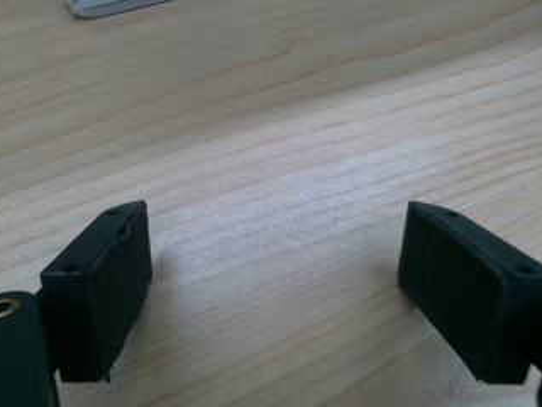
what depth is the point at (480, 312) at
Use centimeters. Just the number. 7
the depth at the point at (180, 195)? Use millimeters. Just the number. 117
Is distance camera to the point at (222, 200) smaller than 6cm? no
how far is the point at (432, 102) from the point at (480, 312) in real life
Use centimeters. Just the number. 10
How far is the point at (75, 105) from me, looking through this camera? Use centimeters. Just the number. 13
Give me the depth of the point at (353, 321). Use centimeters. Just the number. 10
